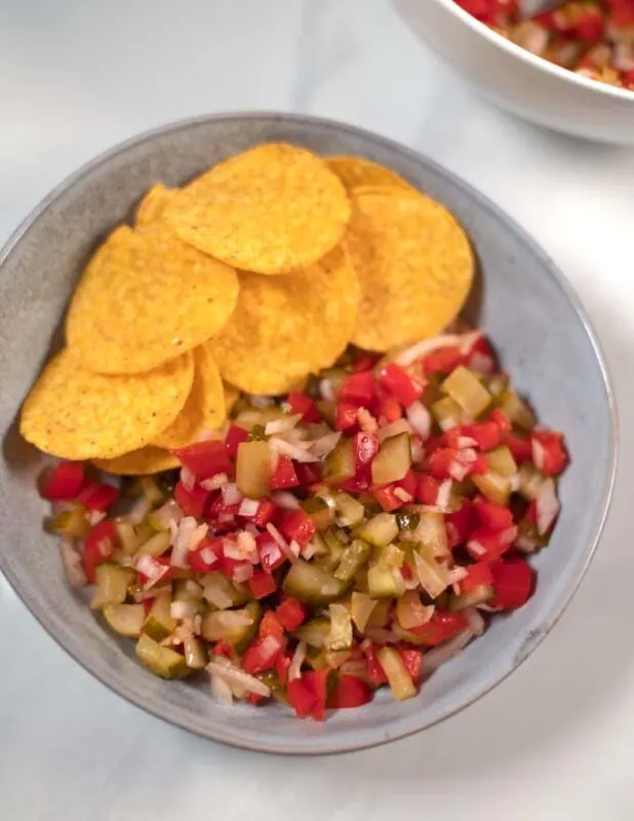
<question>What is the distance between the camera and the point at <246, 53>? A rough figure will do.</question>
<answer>472 millimeters</answer>
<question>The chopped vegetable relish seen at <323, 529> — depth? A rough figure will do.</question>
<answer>414 millimeters</answer>
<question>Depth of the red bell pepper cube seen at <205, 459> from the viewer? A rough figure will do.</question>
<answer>416 millimeters</answer>
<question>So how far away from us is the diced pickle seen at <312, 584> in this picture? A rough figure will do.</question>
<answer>408 millimeters</answer>
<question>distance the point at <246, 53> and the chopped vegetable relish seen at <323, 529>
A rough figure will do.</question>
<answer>169 millimeters</answer>
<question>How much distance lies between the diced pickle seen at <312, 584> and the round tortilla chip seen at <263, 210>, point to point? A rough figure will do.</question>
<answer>115 millimeters</answer>
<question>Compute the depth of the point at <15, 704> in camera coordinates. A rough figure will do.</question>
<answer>412 millimeters</answer>
